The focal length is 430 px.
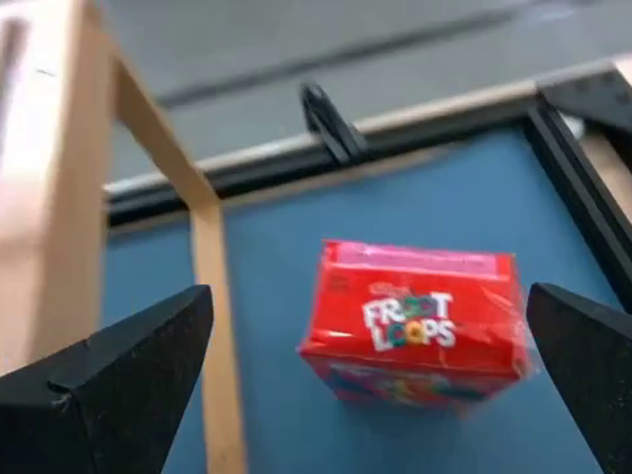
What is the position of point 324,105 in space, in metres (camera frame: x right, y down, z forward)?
(0.007, -0.097, 0.316)

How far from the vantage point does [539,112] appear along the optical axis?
0.988 ft

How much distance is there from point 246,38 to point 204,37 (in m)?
0.193

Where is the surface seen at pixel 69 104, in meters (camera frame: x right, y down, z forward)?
(-0.086, -0.046, 0.153)

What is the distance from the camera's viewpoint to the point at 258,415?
253mm

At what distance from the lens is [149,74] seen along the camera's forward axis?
1.765m

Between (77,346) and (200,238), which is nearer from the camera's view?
(77,346)

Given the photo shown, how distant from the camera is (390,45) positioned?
1.604m

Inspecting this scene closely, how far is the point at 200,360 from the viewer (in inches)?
4.05

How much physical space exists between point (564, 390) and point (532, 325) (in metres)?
0.017

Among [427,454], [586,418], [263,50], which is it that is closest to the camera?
[586,418]

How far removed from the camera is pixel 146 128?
0.238 metres

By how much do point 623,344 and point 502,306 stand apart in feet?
0.204

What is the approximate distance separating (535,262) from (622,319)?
0.202m

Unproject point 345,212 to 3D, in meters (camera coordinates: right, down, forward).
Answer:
(0.022, -0.018, 0.308)

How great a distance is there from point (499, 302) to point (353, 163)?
197mm

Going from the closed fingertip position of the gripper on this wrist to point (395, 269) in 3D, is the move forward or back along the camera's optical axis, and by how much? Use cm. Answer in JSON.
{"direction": "forward", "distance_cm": 3.8}

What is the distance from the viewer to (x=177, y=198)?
0.330 m

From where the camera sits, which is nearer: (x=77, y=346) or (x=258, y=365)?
(x=77, y=346)

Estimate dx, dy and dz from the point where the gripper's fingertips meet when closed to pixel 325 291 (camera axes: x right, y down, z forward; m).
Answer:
(-0.013, 0.001, 0.040)

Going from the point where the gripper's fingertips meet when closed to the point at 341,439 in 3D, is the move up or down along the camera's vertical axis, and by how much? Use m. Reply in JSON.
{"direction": "down", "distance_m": 0.094}

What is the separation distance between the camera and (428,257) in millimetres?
147

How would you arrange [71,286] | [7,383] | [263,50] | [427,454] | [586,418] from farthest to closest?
[263,50], [427,454], [71,286], [586,418], [7,383]

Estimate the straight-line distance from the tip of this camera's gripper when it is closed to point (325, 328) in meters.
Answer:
0.039

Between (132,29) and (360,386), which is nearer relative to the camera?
(360,386)

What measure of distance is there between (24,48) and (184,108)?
1.567m

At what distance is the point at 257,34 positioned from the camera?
5.801ft
